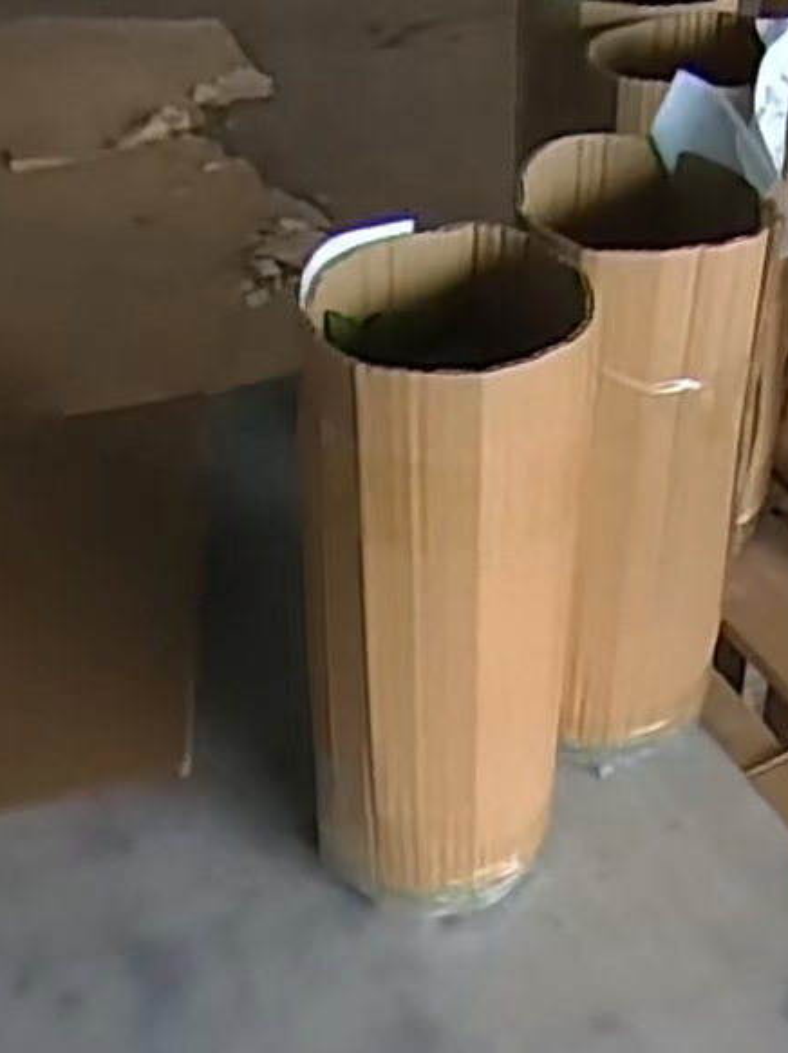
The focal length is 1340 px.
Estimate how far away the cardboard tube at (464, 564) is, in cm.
61.7
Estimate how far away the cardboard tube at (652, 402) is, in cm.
67.5
